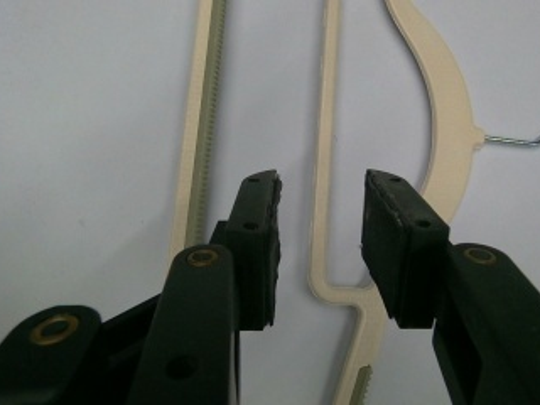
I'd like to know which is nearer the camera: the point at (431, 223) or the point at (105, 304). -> the point at (431, 223)
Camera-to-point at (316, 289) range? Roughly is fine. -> about 15 cm
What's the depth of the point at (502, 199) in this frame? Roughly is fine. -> about 16 cm
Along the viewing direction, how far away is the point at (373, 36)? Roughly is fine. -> about 17 cm
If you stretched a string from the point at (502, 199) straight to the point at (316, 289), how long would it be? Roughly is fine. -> about 10 cm
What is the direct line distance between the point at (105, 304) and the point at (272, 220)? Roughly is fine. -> about 10 cm
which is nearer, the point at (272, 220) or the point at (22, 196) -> the point at (272, 220)
